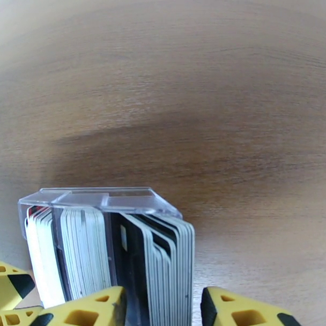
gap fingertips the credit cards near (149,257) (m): 0.025
